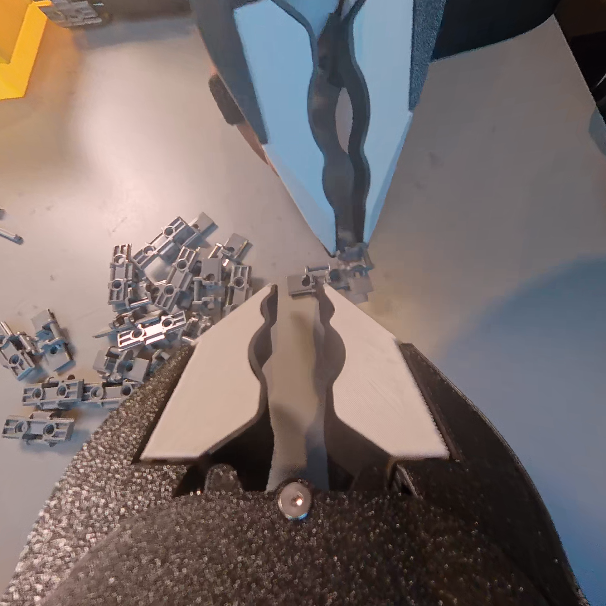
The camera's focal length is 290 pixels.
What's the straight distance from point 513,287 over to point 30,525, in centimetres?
27.7 centimeters
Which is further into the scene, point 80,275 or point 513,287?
point 80,275
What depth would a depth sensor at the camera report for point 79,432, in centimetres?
15.1 centimeters
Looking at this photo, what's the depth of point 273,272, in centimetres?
17.1 centimeters
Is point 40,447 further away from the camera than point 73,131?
no
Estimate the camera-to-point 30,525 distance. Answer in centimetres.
13.9 centimeters
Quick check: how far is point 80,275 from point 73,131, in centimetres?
11.9 centimeters
